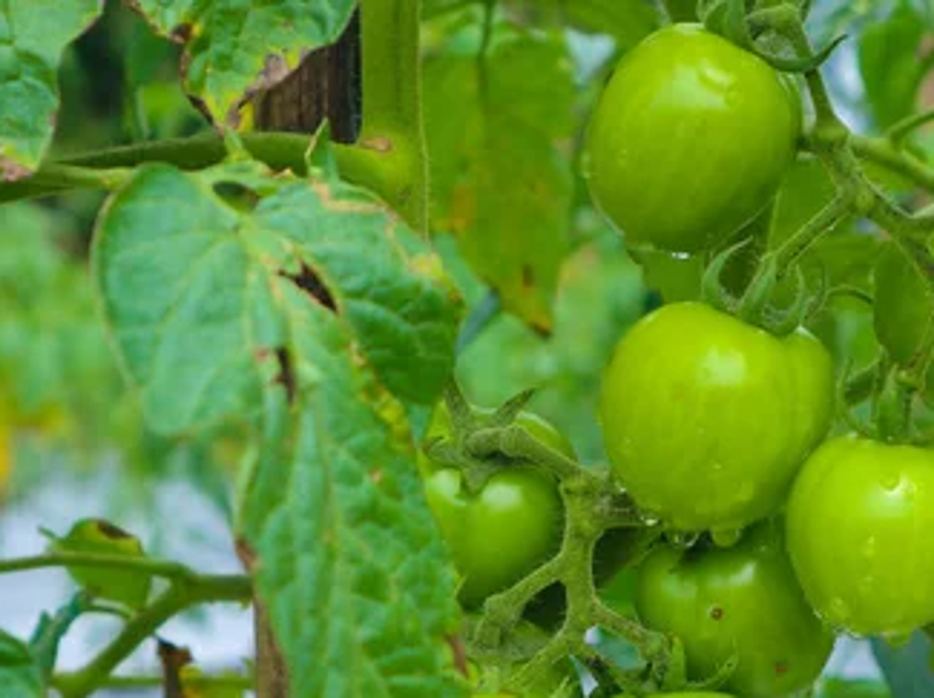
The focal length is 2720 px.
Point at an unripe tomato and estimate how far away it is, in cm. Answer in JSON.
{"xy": [711, 415], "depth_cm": 66.2}
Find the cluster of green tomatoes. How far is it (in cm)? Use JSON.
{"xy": [763, 518], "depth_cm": 71.6}
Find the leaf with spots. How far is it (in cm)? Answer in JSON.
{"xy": [326, 452], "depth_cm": 58.0}
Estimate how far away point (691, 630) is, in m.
0.707
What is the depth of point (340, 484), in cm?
57.9
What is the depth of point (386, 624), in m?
0.577
